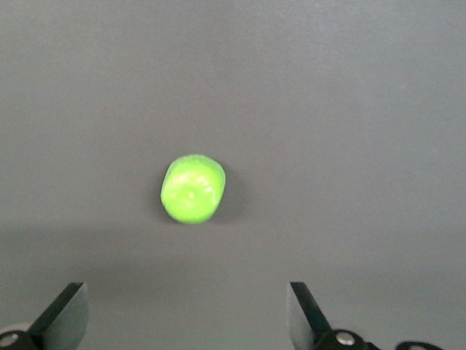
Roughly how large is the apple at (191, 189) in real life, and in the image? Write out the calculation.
Real span ≈ 7.9 cm
Edge pixels: (181, 222), (203, 155)
Apparent span = √((203 - 181)² + (222 - 155)²) = 71 px
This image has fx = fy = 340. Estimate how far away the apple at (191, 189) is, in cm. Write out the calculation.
Distance = focal length · real span / apparent span = 340 · 7.9 / 71 = 37.8 cm
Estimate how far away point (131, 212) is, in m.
0.43
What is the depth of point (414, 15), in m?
0.38
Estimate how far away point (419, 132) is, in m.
0.40
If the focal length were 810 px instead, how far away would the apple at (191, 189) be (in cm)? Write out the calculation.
Distance = focal length · real span / apparent span = 810 · 7.9 / 71 = 90.1 cm
